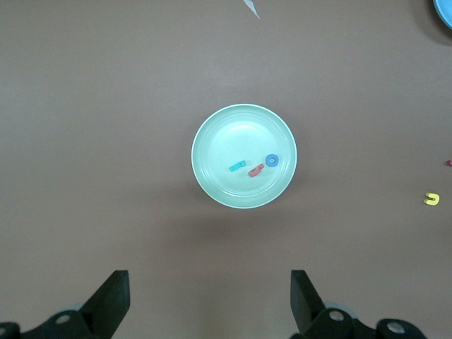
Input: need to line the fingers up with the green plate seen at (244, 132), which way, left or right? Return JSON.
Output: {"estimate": "right"}
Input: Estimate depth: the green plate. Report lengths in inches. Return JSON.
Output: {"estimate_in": 20.7}
